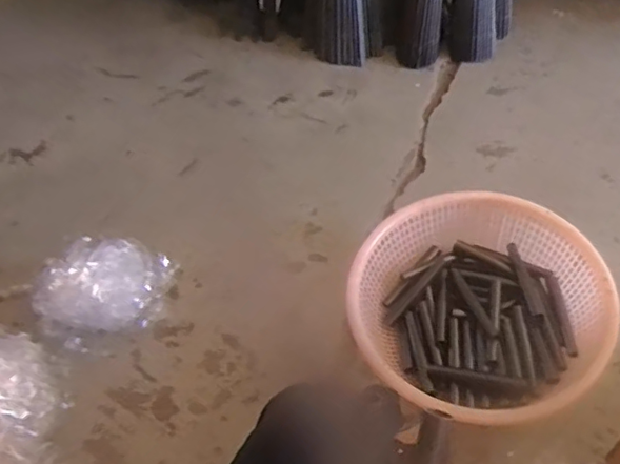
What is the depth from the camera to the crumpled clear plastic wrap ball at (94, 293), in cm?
101.0
